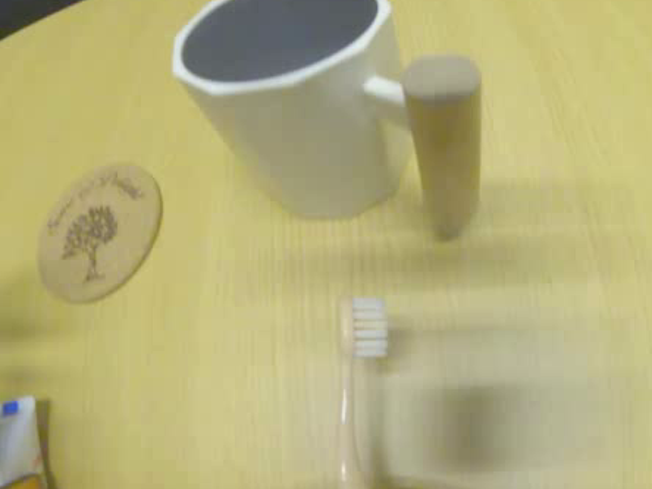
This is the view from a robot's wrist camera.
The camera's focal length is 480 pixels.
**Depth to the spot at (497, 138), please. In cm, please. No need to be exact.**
21cm.

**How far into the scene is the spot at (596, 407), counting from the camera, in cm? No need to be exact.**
15cm.

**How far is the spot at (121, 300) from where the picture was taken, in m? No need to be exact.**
0.21m.

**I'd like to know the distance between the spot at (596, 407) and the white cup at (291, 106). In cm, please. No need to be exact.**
16cm.

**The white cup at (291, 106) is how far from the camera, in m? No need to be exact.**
0.13m.

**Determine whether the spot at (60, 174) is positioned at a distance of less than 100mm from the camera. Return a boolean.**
False

